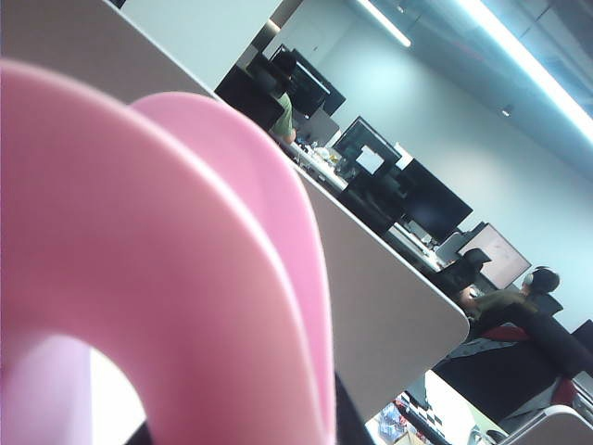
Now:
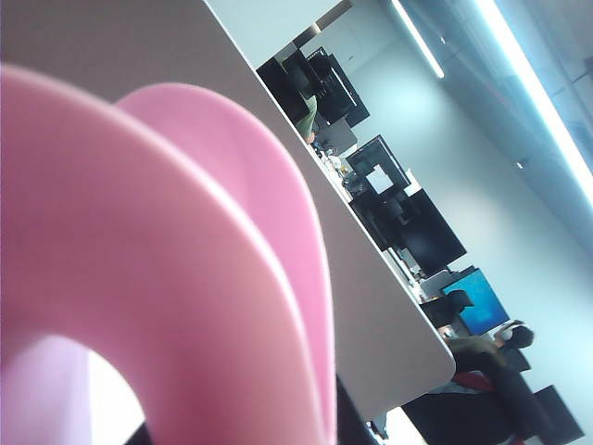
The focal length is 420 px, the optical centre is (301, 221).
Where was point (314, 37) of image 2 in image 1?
[275, 36]
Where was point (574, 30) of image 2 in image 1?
out of view
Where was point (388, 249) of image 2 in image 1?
[394, 225]
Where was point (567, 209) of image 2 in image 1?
[562, 145]
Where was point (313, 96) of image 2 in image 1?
[285, 94]
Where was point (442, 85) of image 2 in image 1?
[412, 54]
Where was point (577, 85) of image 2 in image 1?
[542, 21]
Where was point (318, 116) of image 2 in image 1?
[294, 112]
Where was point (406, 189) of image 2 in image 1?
[398, 163]
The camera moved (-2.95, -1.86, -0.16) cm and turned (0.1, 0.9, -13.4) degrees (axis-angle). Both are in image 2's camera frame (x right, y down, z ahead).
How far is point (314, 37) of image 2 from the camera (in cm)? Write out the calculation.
Same point in image 1: (275, 36)
Lens distortion: small
Corrected for the turn = (275, 36) rotated by (-0.1, -0.9, 13.4) degrees = (312, 35)
Disparity in x = 312 - 314 = -2 px, too small to triangulate
Depth by eye ≈ 527.2 cm
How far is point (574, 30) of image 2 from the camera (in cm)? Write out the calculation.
Same point in image 1: out of view, so can't triangulate
Depth by eye ≈ 297.3 cm
